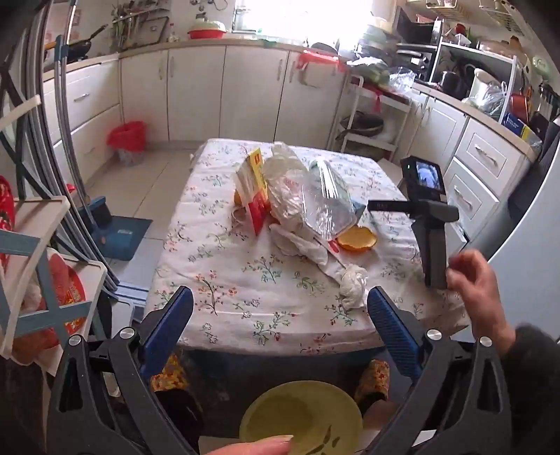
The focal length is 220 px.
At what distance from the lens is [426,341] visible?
0.201 feet

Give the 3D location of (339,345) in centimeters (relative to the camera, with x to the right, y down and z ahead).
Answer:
(6.9, 13.3, 21.3)

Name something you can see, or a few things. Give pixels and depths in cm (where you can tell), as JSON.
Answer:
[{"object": "floral cloth", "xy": [224, 280], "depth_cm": 24.8}, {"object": "crumpled tissue", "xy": [354, 280], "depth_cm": 25.7}, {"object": "yellow-green plate", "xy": [301, 417]}, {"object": "crinkled clear plastic bag", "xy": [308, 196]}, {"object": "orange peel", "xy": [357, 239], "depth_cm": 31.6}, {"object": "blue dustpan", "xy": [119, 235], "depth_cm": 68.8}]

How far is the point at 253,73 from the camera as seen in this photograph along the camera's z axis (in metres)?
1.026

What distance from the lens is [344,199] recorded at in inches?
10.15

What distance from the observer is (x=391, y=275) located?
29.0 cm

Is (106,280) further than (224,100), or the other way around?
(224,100)

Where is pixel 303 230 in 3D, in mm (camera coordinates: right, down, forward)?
(32, 3, 285)

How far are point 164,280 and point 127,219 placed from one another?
815 millimetres

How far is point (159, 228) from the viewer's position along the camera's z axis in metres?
0.829

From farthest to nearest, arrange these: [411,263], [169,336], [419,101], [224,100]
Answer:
[224,100] > [419,101] > [411,263] > [169,336]

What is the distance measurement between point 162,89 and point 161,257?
1317mm

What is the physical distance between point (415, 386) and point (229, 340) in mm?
190

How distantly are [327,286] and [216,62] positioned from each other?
51.76 inches

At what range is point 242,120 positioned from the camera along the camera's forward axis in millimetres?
1238

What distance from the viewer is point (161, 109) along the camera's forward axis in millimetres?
1101

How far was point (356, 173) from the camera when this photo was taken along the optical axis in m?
0.517

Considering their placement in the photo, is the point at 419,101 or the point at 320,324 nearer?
the point at 320,324
